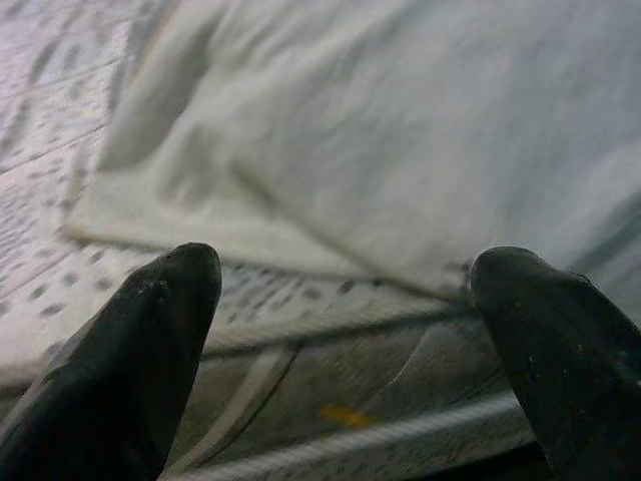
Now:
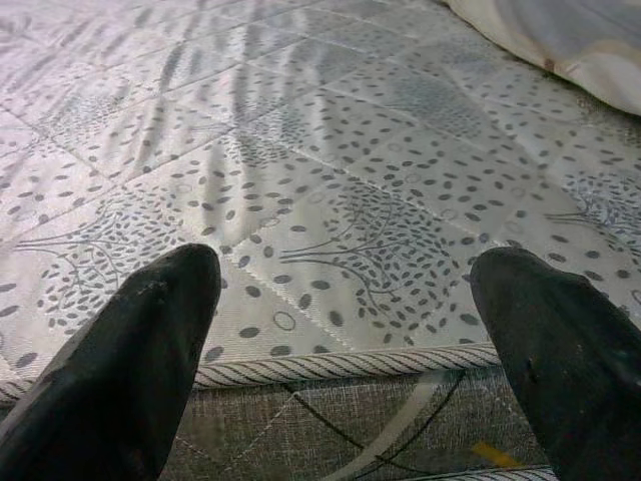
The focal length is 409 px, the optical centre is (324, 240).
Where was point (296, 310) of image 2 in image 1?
hidden
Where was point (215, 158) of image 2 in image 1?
[78, 153]
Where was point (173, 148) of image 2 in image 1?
[32, 144]
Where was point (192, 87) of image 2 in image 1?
[62, 80]
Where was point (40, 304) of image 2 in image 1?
out of view
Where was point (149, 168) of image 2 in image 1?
[1, 165]
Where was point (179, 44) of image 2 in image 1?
[52, 34]
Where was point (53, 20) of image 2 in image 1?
out of view
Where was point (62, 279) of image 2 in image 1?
out of view
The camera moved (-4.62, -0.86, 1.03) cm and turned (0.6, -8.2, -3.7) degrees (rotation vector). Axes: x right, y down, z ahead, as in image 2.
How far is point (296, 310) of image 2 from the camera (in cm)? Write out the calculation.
Same point in image 1: hidden, so can't triangulate
Depth ≈ 19.2 cm
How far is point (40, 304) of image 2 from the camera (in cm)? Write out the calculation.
Same point in image 1: out of view, so can't triangulate
Depth ≈ 19.9 cm
